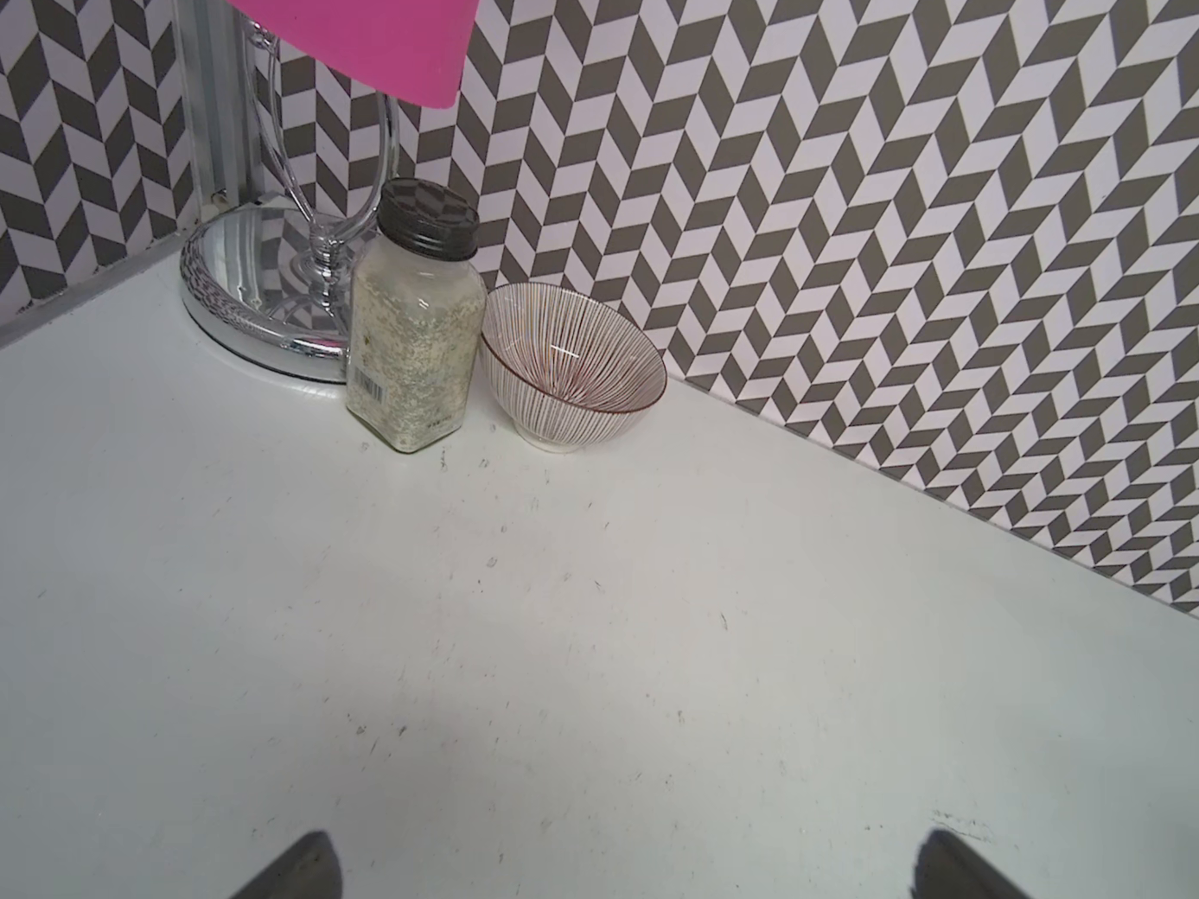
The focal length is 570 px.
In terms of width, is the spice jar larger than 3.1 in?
No.
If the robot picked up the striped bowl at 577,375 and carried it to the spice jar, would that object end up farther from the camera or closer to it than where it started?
closer
